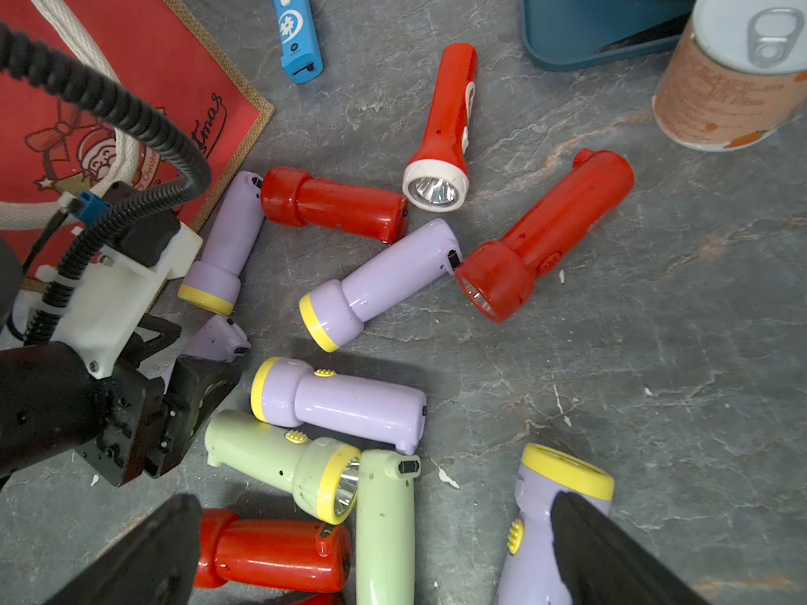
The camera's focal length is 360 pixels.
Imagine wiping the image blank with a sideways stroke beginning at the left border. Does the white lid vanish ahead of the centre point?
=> No.
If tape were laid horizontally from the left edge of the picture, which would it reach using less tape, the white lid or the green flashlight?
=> The green flashlight.
